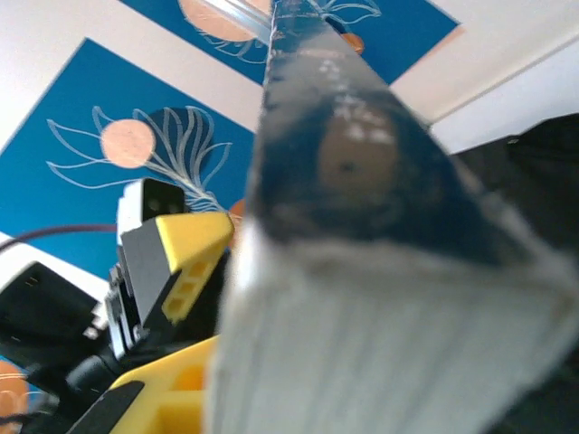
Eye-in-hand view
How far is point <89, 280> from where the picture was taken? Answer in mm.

The depth is 654 millimeters.

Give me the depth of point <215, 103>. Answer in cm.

77.1 centimeters from the camera.

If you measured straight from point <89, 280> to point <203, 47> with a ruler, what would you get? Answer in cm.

That's roughly 54.1 centimeters.

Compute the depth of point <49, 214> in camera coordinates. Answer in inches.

Approximately 25.8 inches.

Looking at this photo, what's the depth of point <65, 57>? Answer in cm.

Roughly 70.1 centimeters.

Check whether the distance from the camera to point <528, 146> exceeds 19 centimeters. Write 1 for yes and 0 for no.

1

